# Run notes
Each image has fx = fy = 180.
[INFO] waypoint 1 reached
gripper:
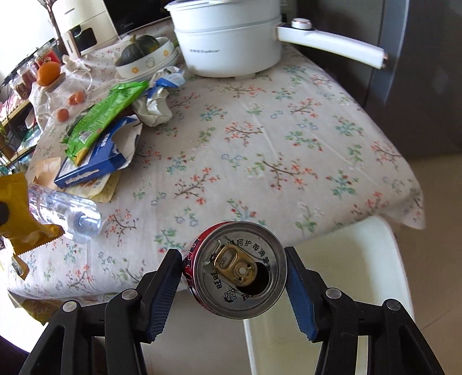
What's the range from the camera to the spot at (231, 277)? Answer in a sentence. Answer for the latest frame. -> From where the picture was taken, the spot at (231, 277) is about 90 millimeters away.
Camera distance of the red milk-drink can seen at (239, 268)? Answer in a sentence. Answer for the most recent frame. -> The red milk-drink can seen at (239, 268) sits 91 millimeters from the camera.
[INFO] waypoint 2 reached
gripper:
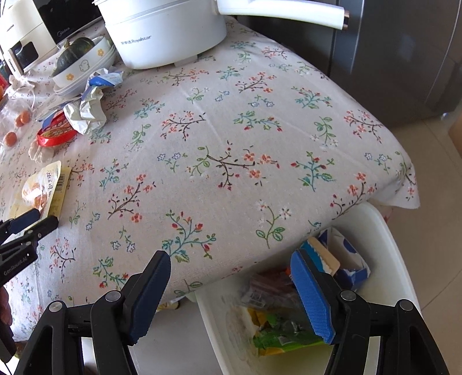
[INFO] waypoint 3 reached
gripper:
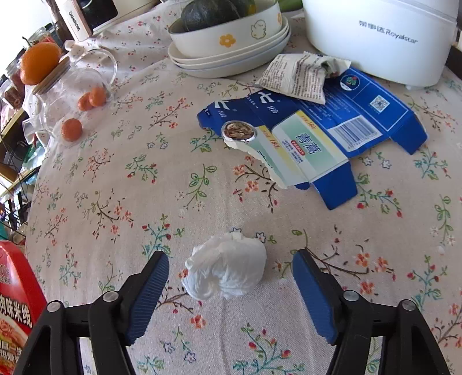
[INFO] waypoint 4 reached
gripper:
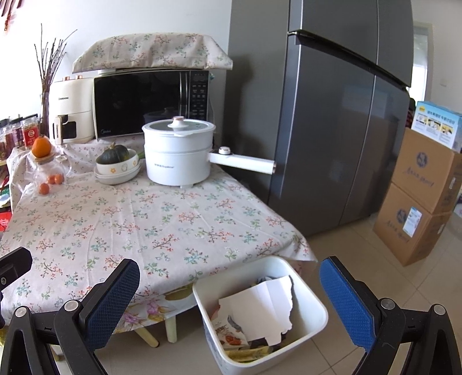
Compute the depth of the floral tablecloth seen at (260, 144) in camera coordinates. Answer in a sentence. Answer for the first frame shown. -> Measured from the camera, the floral tablecloth seen at (260, 144) is 281 millimeters away.
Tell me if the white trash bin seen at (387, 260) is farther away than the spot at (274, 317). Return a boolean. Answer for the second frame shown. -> False
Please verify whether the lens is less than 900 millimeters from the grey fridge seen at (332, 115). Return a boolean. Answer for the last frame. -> True
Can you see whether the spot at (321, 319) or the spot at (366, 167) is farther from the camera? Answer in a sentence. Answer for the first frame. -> Of the spot at (321, 319) and the spot at (366, 167), the more distant from the viewpoint is the spot at (366, 167).
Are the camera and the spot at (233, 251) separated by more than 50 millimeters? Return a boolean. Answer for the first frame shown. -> True
